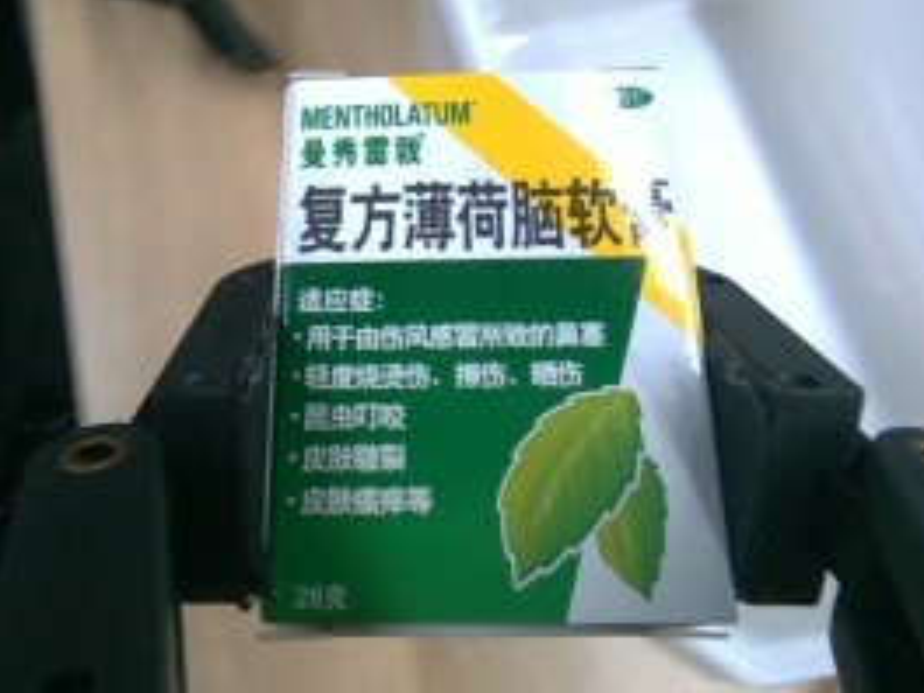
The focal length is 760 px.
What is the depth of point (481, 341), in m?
0.09
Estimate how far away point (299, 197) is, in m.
0.09
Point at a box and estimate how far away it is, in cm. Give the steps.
Position in the image: (498, 502)
Edges: (498, 78), (498, 628)
Size in pixels = 628 - 78 = 550 px
Real size ≈ 6.4 cm
Distance from the camera = focal length × real size / size in pixels = 760 × 6.4 / 550 = 8.8 cm
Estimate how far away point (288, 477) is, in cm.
8.4
